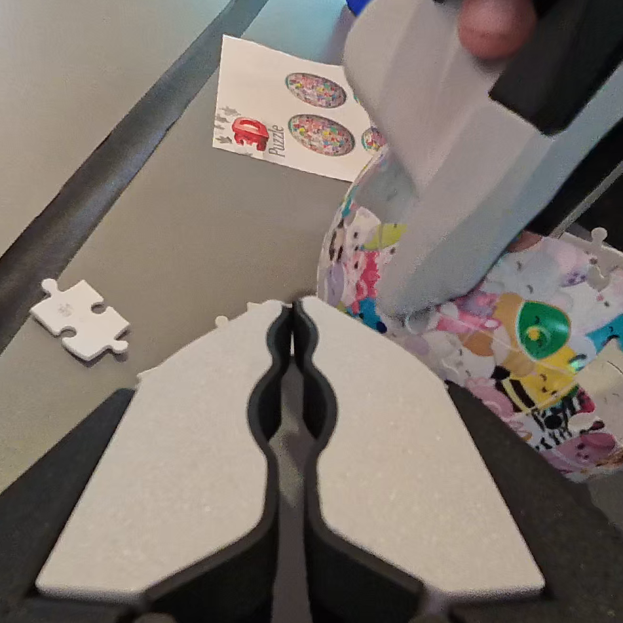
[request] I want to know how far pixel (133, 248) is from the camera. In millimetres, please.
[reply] 235 millimetres
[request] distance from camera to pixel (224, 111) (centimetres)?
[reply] 33.4 centimetres
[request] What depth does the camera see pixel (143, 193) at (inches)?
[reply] 10.3 inches
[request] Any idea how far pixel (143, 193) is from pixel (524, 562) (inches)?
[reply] 9.5 inches
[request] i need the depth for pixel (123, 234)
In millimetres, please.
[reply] 238 millimetres
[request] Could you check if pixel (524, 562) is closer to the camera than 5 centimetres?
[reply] no
